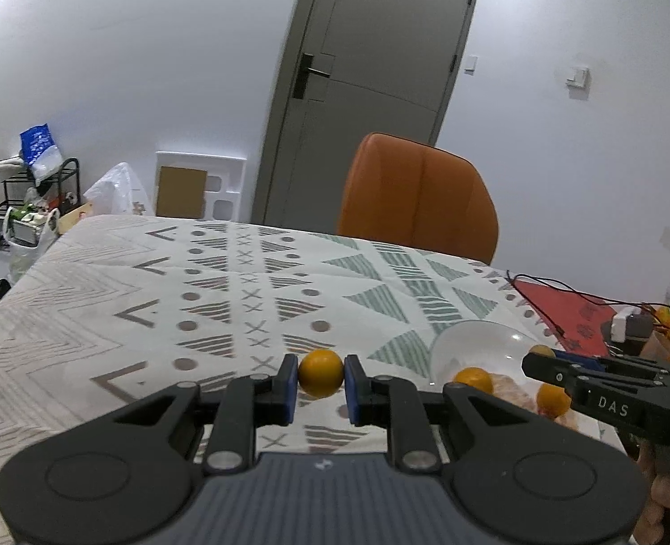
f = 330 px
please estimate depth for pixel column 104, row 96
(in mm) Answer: 1185
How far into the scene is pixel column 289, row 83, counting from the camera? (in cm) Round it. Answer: 140
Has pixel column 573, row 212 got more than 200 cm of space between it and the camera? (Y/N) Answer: N
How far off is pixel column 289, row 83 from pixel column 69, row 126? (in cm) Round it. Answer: 119
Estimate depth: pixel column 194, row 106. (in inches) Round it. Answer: 53
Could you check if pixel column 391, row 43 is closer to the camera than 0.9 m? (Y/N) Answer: N
